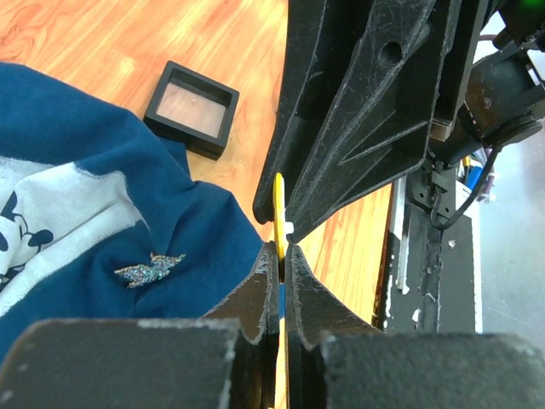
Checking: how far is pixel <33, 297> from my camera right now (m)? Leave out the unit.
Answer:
0.208
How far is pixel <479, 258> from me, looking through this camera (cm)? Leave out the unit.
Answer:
43.0
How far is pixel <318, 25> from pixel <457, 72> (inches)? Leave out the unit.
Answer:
2.6
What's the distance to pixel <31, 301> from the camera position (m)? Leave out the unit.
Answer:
0.207
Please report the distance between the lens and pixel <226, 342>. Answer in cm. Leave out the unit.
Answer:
3.3
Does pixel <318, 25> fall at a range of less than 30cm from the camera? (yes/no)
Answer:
yes
